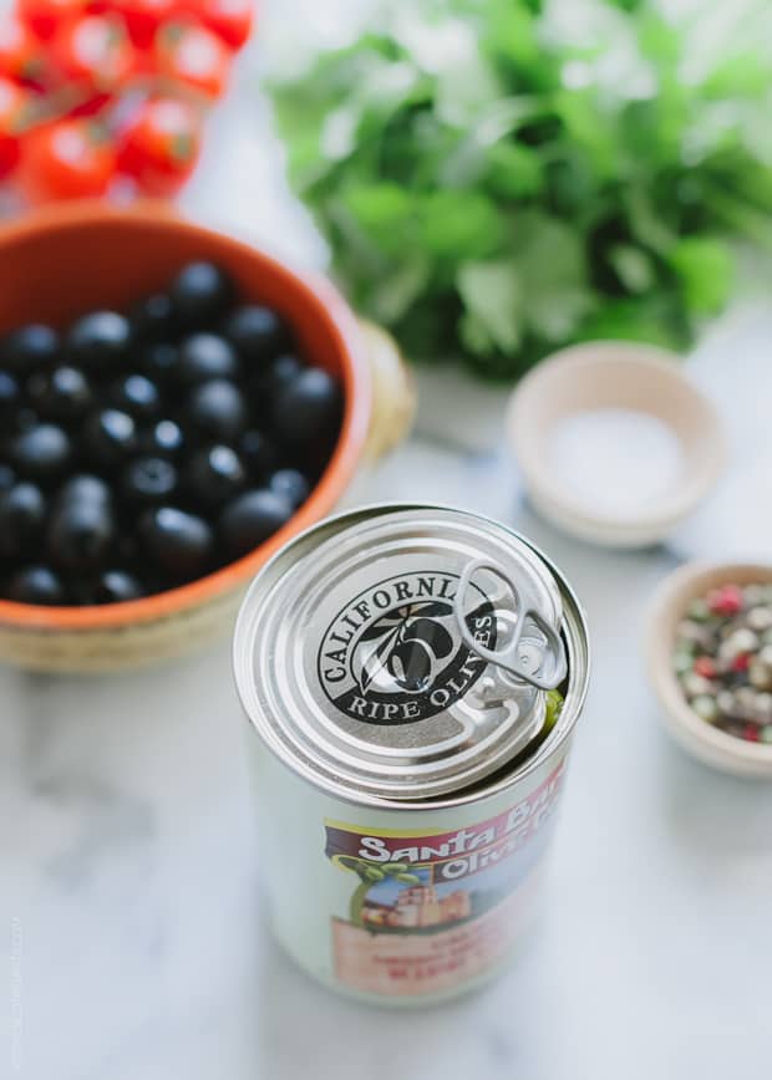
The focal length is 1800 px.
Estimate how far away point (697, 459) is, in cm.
53.9
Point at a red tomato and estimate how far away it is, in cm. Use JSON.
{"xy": [162, 146], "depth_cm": 61.3}
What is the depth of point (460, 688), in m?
0.374
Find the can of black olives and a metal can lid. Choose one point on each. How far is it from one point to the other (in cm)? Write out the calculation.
Can of black olives: at (406, 744), depth: about 37.0 cm
Metal can lid: at (401, 651), depth: about 37.8 cm
Gap across the image: about 1.9 cm
Depth gap = 37.8 - 37.0 = 0.8 cm
Distance = sqrt(gap across the image^2 + depth gap^2) = sqrt(1.9^2 + 0.8^2) = 2.1 cm
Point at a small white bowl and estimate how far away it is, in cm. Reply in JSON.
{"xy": [614, 391], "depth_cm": 55.8}
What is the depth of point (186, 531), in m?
0.490
